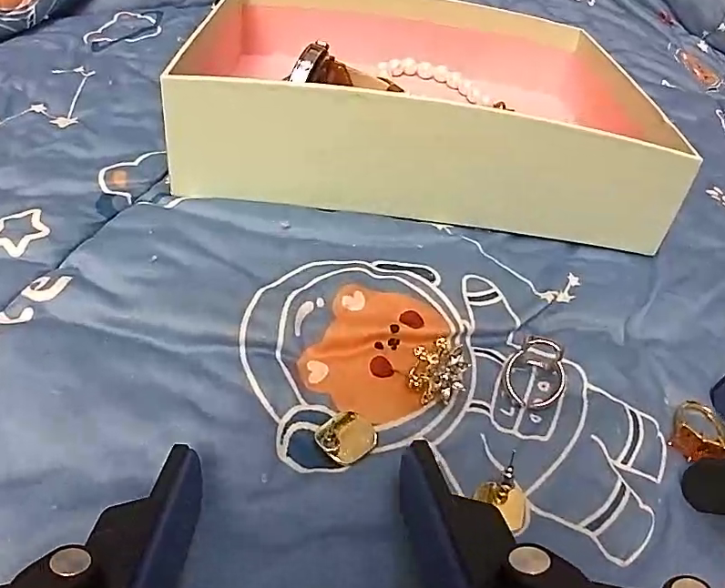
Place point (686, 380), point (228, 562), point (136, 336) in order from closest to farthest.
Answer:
point (228, 562), point (136, 336), point (686, 380)

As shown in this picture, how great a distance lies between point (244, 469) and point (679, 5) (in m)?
0.601

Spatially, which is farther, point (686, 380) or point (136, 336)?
point (686, 380)

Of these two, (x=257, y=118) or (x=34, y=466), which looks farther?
(x=257, y=118)

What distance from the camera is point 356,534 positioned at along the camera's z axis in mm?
112

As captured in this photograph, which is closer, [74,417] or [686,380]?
[74,417]

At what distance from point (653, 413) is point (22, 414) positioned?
0.177 metres

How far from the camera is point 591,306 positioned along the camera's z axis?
184mm

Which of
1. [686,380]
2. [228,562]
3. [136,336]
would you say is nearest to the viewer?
[228,562]

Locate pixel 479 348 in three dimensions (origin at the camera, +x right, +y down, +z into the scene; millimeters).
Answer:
(34, 16, 161)

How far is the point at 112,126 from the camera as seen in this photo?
0.219 meters

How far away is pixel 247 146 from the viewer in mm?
182

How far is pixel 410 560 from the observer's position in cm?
11.0

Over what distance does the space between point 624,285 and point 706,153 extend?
0.196 m

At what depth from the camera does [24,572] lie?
6.4 centimetres

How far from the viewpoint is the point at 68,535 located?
0.097m

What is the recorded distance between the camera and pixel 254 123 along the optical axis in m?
0.175

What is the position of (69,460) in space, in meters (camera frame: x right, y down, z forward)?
(-0.065, 0.038, 0.110)

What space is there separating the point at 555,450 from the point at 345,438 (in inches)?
2.22

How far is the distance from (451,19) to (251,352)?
234 mm

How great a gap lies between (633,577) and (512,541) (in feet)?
0.183

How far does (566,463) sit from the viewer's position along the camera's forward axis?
136 mm

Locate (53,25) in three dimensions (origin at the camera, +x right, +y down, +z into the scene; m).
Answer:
(-0.196, -0.178, 0.293)
